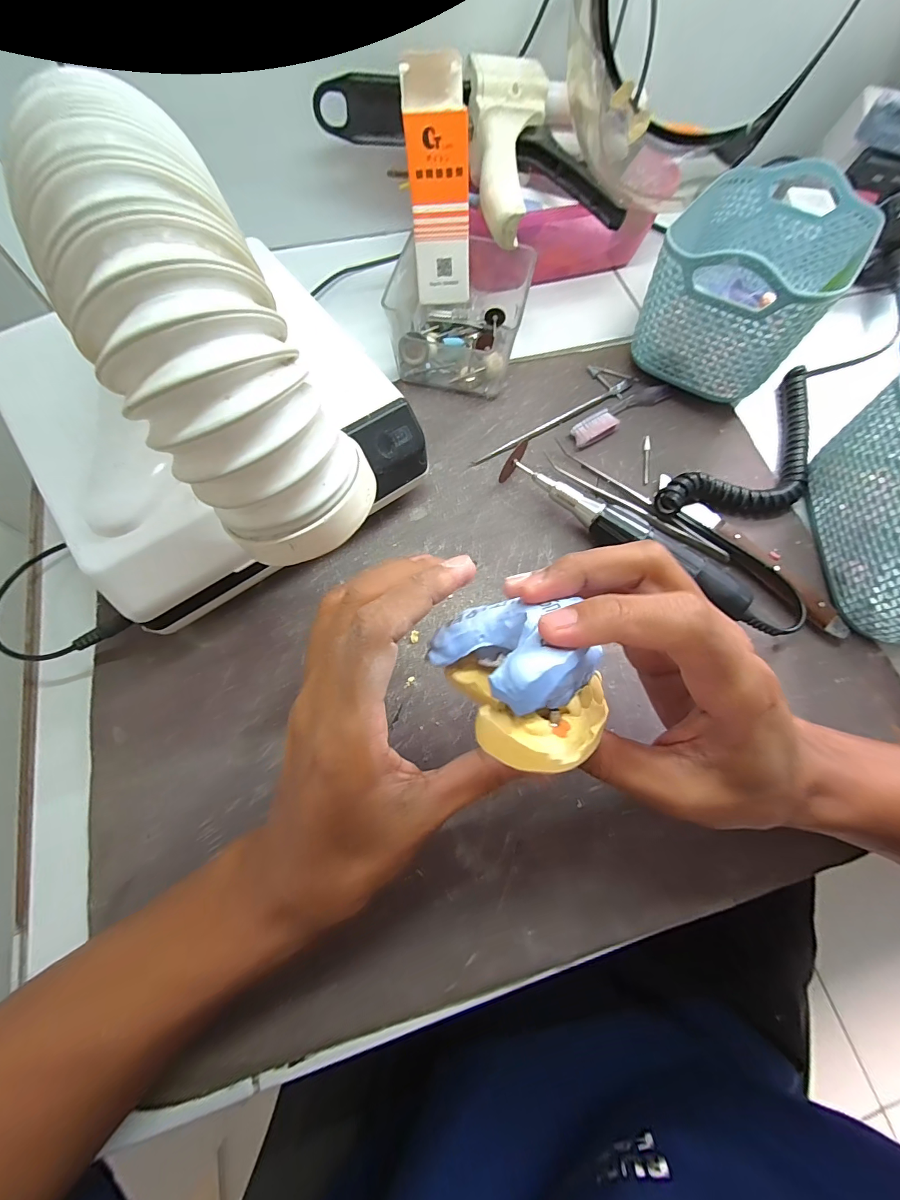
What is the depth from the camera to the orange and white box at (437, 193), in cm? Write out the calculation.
Edge pixels: (430, 52), (450, 306)
Actual size across the view ≈ 17.2 cm
Size in the image = sqrt((450 - 430)^2 + (306 - 52)^2) = 255 px
Focal length ≈ 420 px
Distance = focal length * actual size / size in the image = 420 * 17.2 / 255 = 28.3 cm
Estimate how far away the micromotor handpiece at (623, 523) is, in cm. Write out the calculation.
Edge pixels: (507, 460), (754, 617)
Actual size across the view ≈ 19.8 cm
Size in the image = sqrt((754 - 507)^2 + (617 - 460)^2) = 293 px
Distance = focal length * actual size / size in the image = 420 * 19.8 / 293 = 28.4 cm
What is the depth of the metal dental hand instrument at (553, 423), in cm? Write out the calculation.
Edge pixels: (477, 466), (634, 378)
Actual size across the view ≈ 14.2 cm
Size in the image = sqrt((634 - 477)^2 + (466 - 378)^2) = 180 px
Distance = focal length * actual size / size in the image = 420 * 14.2 / 180 = 33.1 cm
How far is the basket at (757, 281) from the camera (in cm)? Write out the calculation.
Edge pixels: (840, 170), (651, 376)
Actual size across the view ≈ 21.5 cm
Size in the image = sqrt((840 - 651)^2 + (376 - 170)^2) = 280 px
Distance = focal length * actual size / size in the image = 420 * 21.5 / 280 = 32.2 cm
